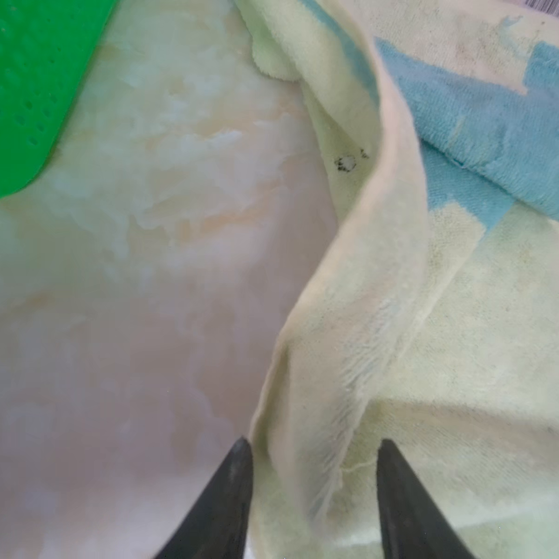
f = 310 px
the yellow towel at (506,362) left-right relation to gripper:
Right.
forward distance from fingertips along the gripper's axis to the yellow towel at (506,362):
6.1cm.
